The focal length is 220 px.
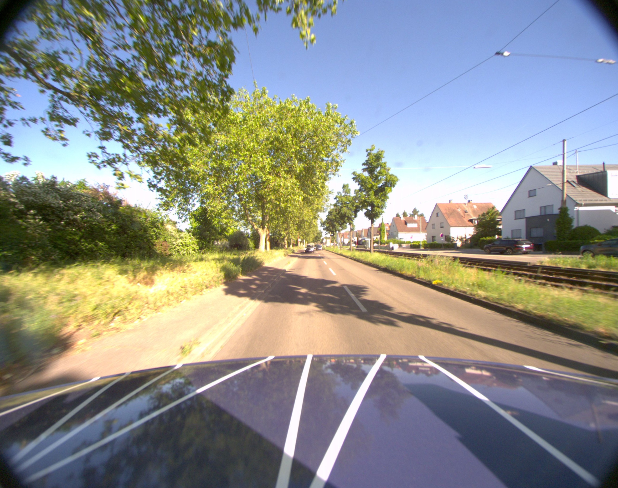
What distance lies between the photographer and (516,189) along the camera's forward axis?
105 feet

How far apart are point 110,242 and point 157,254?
3665mm

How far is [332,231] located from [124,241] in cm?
4043

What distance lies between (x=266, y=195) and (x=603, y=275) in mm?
16138

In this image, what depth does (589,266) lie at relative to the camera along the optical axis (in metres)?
10.5

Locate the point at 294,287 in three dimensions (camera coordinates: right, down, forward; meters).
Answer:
(-0.65, 1.65, 8.71)

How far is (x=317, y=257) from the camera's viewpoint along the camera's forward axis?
82.0 ft

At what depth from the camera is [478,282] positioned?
646 cm

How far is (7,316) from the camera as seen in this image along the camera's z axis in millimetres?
2872

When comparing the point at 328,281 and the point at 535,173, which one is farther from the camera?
the point at 535,173

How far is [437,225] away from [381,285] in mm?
53462

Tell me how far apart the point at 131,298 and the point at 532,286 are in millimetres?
10369

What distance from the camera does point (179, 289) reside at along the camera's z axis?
577cm

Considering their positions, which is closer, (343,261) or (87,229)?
(87,229)

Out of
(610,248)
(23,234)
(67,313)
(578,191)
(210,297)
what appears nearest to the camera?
(67,313)

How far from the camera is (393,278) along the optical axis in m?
9.55

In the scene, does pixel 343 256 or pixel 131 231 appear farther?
pixel 343 256

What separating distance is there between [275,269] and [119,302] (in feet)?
32.7

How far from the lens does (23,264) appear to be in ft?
25.2

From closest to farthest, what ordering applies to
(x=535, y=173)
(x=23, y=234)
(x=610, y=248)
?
(x=23, y=234) < (x=610, y=248) < (x=535, y=173)

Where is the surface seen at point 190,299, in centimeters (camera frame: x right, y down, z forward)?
(-330, 147, 597)

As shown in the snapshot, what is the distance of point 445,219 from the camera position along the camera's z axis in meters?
49.8

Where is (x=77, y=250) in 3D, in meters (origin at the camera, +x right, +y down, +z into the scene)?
(-11.25, 0.17, 10.49)
